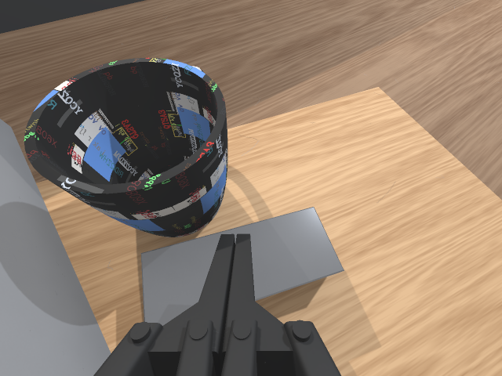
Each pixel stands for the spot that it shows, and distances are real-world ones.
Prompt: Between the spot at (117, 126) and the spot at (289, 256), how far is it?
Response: Roughly 0.142 m.

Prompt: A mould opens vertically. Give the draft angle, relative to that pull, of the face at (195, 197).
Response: Roughly 2 deg.

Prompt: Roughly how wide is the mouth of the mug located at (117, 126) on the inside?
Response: Roughly 0.081 m.

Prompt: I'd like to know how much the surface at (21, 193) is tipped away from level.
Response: Roughly 90 deg.

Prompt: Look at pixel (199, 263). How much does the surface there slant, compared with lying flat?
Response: Roughly 0 deg.

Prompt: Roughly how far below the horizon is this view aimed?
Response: Roughly 61 deg.

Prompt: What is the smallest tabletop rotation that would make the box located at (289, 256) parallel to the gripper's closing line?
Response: Roughly 16 deg.

